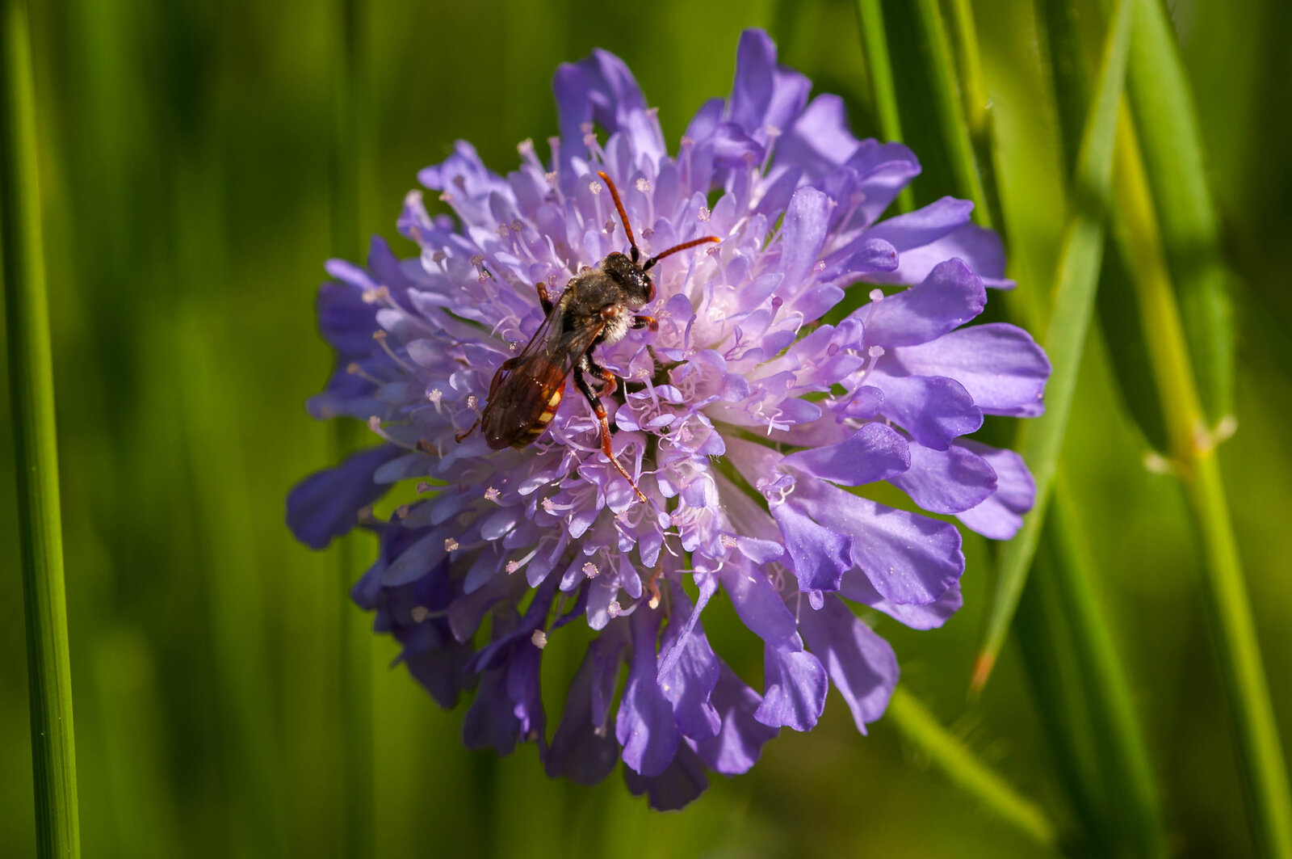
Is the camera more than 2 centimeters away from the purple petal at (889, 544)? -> yep
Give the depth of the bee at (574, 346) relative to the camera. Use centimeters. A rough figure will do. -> Depth: 6 centimeters.
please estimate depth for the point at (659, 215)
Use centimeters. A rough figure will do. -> I'd say 6 centimeters.
